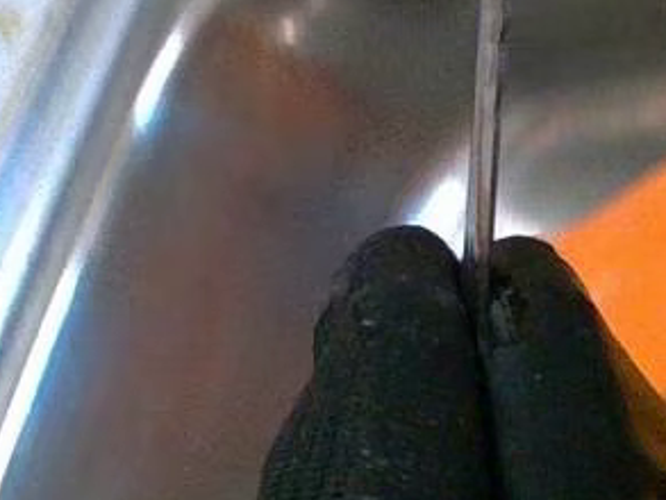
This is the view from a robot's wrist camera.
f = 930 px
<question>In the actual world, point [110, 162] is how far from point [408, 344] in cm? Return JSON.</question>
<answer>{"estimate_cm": 28.2}</answer>
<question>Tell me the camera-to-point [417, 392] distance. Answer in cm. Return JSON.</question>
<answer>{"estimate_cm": 6.8}</answer>
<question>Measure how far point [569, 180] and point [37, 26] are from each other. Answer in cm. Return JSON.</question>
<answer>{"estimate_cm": 24.7}</answer>
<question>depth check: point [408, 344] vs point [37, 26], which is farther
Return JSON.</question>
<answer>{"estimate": "point [37, 26]"}</answer>
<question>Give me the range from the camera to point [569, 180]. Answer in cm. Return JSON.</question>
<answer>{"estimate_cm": 35.4}</answer>
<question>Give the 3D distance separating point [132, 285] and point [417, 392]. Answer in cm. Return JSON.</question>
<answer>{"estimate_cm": 28.1}</answer>
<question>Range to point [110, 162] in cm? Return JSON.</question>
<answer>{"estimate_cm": 33.7}</answer>
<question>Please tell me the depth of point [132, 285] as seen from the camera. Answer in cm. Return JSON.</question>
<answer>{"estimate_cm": 33.7}</answer>
